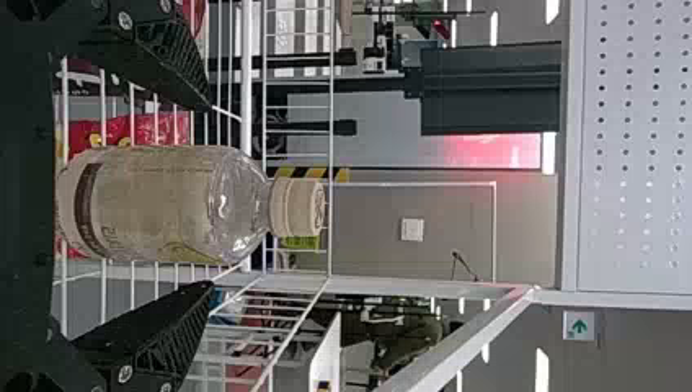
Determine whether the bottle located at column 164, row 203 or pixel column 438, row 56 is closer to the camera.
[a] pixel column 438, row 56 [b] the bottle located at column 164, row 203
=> [b]
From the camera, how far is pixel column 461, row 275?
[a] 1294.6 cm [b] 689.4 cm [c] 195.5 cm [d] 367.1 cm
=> [c]
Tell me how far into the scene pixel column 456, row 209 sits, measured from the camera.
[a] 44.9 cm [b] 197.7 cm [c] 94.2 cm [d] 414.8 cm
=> [b]
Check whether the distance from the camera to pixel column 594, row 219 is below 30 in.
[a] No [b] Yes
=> [b]
